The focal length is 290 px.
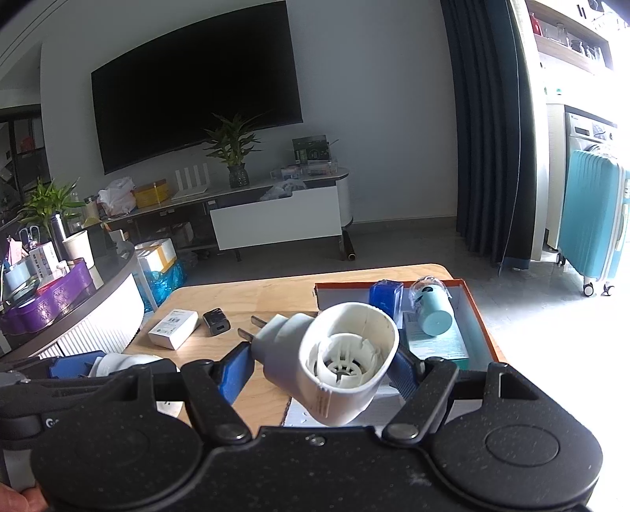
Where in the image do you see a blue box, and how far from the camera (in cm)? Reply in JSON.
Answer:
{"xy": [386, 297], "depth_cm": 32.9}

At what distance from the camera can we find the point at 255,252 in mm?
1696

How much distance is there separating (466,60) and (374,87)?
0.525 m

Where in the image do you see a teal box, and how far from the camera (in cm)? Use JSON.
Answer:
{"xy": [433, 342], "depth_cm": 30.9}

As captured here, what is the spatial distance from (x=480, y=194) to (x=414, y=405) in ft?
4.728

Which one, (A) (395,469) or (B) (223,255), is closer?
(A) (395,469)

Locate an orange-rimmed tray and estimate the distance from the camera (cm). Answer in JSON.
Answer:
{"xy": [477, 310], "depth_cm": 32.2}

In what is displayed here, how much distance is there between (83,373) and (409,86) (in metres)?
1.723

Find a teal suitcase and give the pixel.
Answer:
(591, 220)

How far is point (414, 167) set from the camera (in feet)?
4.987

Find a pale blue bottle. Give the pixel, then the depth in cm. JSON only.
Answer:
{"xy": [433, 310], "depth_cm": 30.2}

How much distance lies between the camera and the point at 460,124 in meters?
1.267

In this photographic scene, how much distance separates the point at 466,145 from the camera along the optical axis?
127.0 centimetres

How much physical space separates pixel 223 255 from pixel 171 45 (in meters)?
1.366

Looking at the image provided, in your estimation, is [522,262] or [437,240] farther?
[437,240]

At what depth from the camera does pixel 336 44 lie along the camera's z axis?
3.984 ft

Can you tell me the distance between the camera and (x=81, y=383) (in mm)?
99

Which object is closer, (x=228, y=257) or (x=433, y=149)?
(x=433, y=149)

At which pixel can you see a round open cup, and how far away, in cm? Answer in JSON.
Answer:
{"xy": [342, 362], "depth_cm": 12.1}

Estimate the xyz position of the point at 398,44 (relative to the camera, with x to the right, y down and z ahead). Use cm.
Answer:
(44.5, -126.5, 118.2)

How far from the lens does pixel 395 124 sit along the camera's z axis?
55.39 inches

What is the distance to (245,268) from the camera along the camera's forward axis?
4.987 ft

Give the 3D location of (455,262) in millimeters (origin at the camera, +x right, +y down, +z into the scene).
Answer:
(668, -73, 1304)
